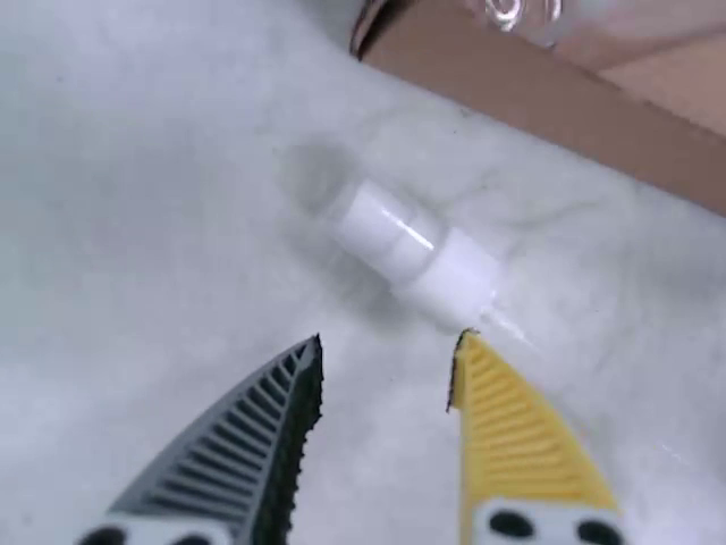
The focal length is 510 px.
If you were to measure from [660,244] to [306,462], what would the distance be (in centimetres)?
12.6

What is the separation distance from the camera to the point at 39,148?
0.122m

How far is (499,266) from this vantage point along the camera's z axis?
0.150 meters

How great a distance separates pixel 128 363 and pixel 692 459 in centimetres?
18.3

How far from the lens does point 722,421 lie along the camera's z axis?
176 mm

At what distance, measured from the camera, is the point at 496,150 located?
14.6 centimetres

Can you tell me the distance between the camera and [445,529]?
6.17 inches

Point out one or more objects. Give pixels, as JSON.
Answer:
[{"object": "cardboard box", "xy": [534, 86]}]

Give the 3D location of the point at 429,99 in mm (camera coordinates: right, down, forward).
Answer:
(18, -48, 140)

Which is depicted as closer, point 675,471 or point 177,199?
point 177,199

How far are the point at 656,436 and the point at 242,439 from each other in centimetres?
14.4

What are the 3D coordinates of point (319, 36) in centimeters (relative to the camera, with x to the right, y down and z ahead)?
(-1.1, -6.1, 13.2)

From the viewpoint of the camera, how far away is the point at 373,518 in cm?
15.1

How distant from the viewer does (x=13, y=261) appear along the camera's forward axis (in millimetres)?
123

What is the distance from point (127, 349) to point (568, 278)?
4.96 inches

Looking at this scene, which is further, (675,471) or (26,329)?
(675,471)

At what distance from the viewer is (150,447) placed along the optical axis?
0.444 feet
